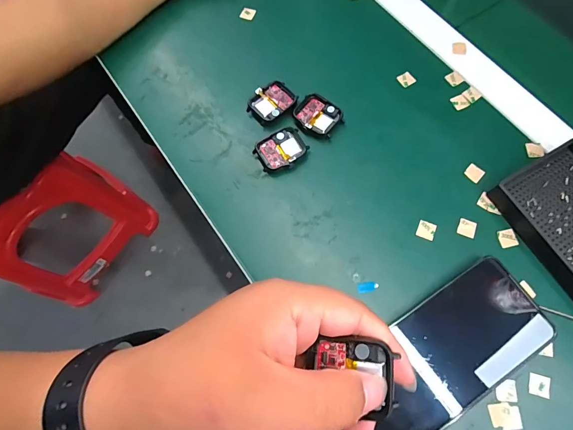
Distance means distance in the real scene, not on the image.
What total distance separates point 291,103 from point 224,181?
0.104m

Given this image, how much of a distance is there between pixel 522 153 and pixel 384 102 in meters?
0.143

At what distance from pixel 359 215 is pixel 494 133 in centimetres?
16.4

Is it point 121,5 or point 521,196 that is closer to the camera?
point 521,196

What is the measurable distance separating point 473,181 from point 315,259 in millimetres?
168

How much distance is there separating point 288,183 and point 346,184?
0.055 metres

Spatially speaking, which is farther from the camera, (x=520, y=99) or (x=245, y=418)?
(x=520, y=99)

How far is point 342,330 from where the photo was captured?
165mm

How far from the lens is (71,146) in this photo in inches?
37.69

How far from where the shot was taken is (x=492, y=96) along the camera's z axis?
1.099 ft

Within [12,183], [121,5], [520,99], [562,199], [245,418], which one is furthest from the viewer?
[12,183]

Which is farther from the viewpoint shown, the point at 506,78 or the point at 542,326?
the point at 506,78

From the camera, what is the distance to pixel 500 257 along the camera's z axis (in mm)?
283

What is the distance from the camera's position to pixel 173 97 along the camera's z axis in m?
0.363

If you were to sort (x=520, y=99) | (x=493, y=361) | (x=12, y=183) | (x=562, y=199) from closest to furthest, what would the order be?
1. (x=493, y=361)
2. (x=562, y=199)
3. (x=520, y=99)
4. (x=12, y=183)

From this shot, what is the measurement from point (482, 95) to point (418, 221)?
6.33 inches

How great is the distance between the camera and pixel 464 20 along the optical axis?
37.6 centimetres

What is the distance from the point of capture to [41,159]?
69.5cm

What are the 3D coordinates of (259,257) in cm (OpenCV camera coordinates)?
(-2.3, 3.7, 30.0)

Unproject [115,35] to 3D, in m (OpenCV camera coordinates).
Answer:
(-0.185, -0.196, 0.389)

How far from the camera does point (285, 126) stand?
1.100 feet

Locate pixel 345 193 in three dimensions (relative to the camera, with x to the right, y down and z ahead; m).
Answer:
(0.057, -0.020, 0.313)

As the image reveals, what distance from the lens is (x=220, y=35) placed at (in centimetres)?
39.1
